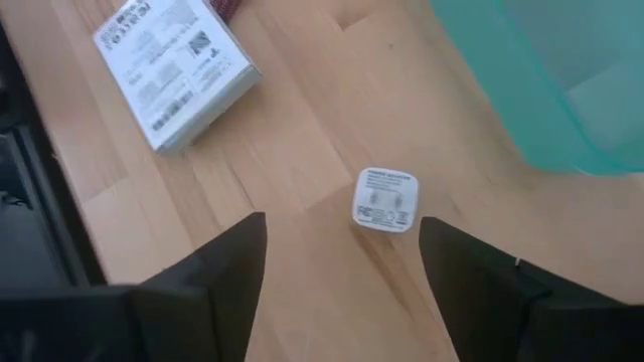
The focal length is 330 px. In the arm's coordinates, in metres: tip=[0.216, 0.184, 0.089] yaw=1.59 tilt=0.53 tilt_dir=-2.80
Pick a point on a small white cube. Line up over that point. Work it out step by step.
Small white cube: pixel (384, 200)
Going straight down, the gripper lands at: (368, 232)
Gap right in the picture ≈ 0.010 m
Gap up in the picture ≈ 0.018 m
Picture right, in the arm's axes = (cos(yaw), sin(yaw)) = (cos(1.59), sin(1.59)) = (-0.019, 1.000)
Picture up, in the arm's axes = (-sin(yaw), cos(yaw)) = (-1.000, -0.019)
Move = gap right × picture right + gap up × picture up = 0.010 × (-0.019, 1.000) + 0.018 × (-1.000, -0.019) = (-0.018, 0.010) m
Target = tip + move = (0.216, 0.184) + (-0.018, 0.010) = (0.198, 0.194) m
Length of the move = √((-0.018)² + 0.010²) = 0.021 m
Lined up to begin with (within 0.02 m)? 0.021 ≥ 0.02, so no
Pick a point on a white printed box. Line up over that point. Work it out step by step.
White printed box: pixel (171, 65)
Going straight down, the gripper lands at: (368, 232)
Gap right in the picture ≈ -0.126 m
Gap up in the picture ≈ 0.109 m
Picture right, in the arm's axes = (cos(yaw), sin(yaw)) = (cos(1.59), sin(1.59)) = (-0.019, 1.000)
Picture up, in the arm's axes = (-sin(yaw), cos(yaw)) = (-1.000, -0.019)
Move = gap right × picture right + gap up × picture up = -0.126 × (-0.019, 1.000) + 0.109 × (-1.000, -0.019) = (-0.107, -0.128) m
Target = tip + move = (0.216, 0.184) + (-0.107, -0.128) = (0.109, 0.056) m
Length of the move = √((-0.107)² + (-0.128)²) = 0.167 m
Lined up to begin with (within 0.02 m)? 0.167 ≥ 0.02, so no
